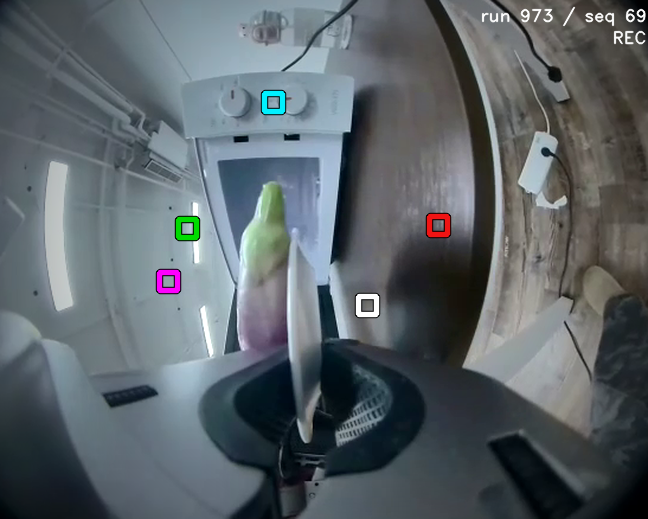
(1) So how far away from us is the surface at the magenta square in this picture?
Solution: 282.8 cm
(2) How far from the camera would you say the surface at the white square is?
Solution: 24.7 cm
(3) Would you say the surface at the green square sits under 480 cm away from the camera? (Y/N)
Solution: Y
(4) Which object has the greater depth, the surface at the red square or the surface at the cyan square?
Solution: The surface at the cyan square
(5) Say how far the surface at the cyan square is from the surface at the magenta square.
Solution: 402.8 cm
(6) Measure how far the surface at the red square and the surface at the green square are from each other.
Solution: 459.8 cm
